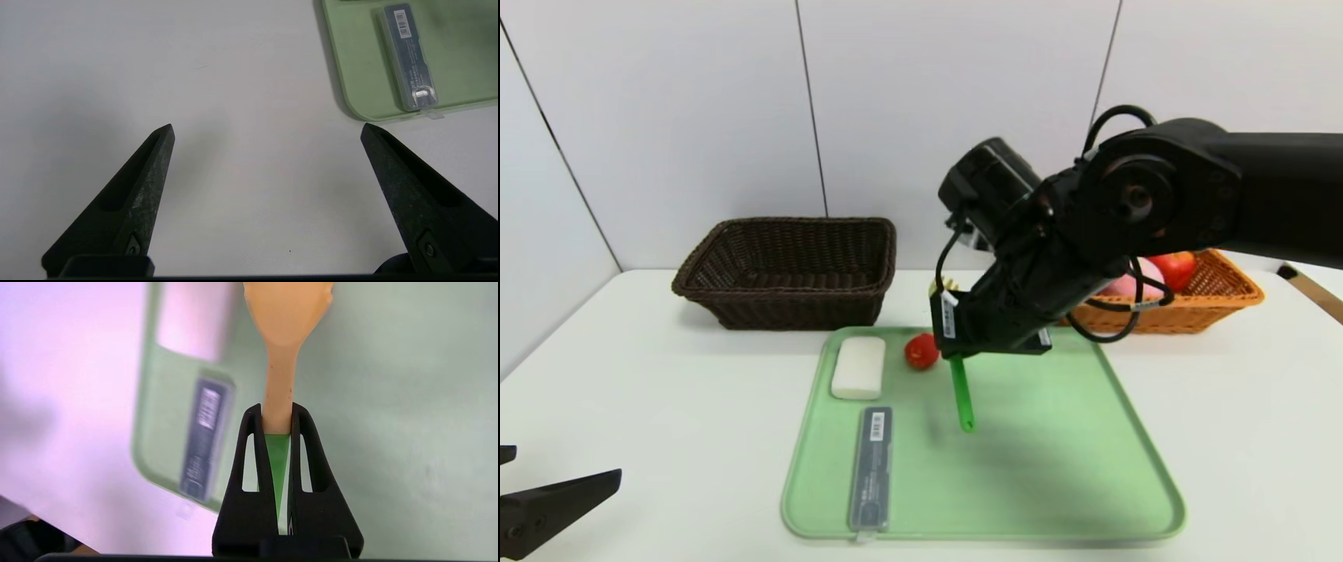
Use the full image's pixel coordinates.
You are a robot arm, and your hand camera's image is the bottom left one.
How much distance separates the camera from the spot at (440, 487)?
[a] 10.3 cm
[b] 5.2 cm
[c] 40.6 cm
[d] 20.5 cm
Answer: d
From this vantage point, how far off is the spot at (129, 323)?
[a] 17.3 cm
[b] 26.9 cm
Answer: b
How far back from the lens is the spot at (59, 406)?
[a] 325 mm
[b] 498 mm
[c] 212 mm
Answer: a
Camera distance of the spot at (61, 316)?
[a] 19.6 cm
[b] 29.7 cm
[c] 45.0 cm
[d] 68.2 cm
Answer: b
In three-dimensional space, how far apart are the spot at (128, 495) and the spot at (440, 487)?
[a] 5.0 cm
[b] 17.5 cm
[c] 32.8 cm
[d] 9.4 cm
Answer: c
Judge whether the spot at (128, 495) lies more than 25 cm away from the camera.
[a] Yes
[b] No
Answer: a
